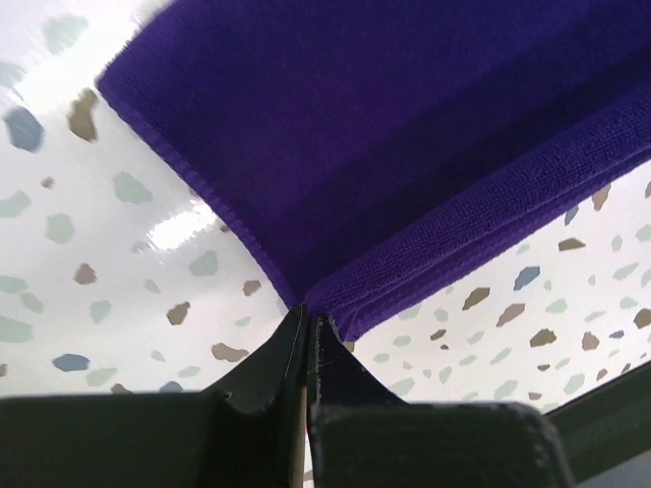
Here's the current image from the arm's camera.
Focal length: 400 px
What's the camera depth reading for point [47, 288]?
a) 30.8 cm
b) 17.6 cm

b

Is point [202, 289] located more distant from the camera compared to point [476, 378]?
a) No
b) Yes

a

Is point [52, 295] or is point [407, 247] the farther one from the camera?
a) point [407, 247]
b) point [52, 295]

b

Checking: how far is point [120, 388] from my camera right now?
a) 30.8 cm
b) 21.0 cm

b

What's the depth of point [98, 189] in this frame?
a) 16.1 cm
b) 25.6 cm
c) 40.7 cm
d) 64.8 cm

a

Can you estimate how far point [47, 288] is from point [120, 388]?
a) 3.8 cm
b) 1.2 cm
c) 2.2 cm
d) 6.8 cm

d

